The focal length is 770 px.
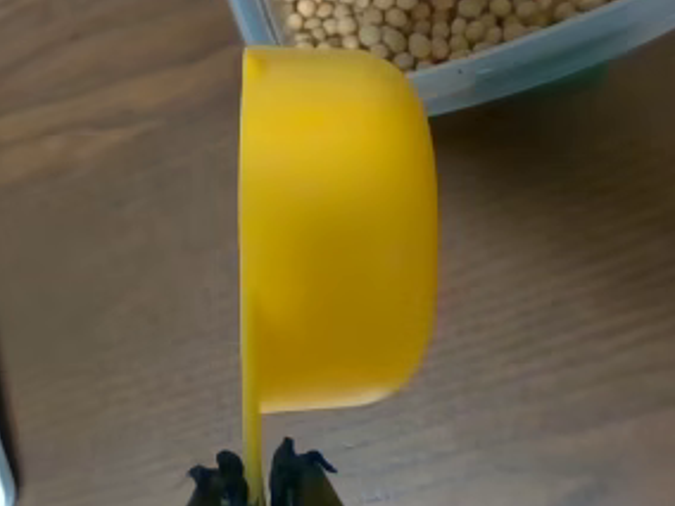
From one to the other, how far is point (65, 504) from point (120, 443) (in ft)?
0.112

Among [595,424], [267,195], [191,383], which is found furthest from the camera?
[191,383]

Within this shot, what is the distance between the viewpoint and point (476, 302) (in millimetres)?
286

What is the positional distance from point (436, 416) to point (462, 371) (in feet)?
0.061

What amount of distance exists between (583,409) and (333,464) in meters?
0.089

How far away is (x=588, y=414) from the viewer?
0.275 meters

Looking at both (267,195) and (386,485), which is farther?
(386,485)

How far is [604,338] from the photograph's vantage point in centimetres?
27.8

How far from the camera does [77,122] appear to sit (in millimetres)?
320

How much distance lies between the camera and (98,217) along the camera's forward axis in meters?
0.313

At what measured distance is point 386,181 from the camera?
0.102m

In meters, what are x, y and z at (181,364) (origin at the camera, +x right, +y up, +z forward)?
(-0.062, -0.044, 0.298)

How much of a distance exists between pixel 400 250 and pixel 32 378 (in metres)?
0.251

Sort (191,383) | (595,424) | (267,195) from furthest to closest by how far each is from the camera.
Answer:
(191,383) > (595,424) > (267,195)

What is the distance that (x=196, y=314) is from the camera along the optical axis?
0.986 feet

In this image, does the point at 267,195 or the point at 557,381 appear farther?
the point at 557,381

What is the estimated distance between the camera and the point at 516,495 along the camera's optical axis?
275 millimetres

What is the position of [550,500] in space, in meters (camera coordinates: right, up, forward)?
(0.071, -0.084, 0.273)

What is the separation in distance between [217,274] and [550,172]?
129 millimetres

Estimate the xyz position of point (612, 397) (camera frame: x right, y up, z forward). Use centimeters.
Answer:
(9.2, -4.9, 27.5)

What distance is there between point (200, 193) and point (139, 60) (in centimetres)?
6.6

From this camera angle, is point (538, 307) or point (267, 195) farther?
point (538, 307)

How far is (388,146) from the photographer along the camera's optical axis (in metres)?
0.104
